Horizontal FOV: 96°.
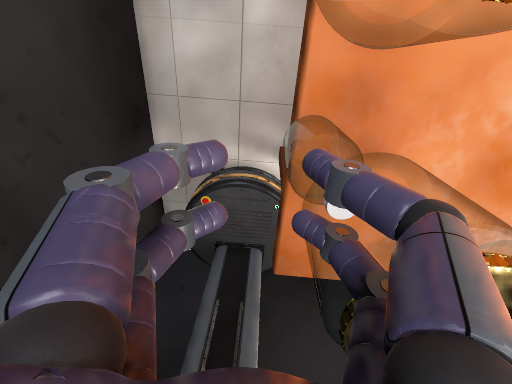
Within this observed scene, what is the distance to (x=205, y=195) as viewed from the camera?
1060 millimetres

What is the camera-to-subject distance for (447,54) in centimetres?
34.8

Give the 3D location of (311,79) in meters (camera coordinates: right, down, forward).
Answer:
(0.090, -0.183, 0.374)

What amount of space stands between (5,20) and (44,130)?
0.236 metres

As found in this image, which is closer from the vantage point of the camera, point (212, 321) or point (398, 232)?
point (398, 232)

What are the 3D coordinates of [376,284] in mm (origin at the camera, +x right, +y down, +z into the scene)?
(55, 42, 105)

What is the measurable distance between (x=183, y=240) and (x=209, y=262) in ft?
3.953

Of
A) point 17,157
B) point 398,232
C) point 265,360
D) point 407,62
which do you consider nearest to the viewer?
point 398,232

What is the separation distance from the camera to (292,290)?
134.2cm

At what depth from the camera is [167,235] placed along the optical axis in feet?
0.413

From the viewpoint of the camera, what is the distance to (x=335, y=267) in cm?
12.9

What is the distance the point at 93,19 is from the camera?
2.435 feet

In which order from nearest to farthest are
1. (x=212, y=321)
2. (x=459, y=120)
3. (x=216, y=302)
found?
1. (x=459, y=120)
2. (x=212, y=321)
3. (x=216, y=302)

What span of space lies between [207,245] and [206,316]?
0.409 m

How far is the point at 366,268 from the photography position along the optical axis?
114mm

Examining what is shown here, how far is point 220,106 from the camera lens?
3.668ft

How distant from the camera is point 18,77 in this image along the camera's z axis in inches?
21.04

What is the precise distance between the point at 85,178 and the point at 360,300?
122 mm

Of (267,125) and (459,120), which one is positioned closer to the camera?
(459,120)

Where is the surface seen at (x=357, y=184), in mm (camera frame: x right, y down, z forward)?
(45, -3, 102)

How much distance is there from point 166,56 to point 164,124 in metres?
0.306

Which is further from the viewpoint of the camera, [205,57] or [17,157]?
[205,57]

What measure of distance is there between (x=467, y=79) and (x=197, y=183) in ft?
3.878
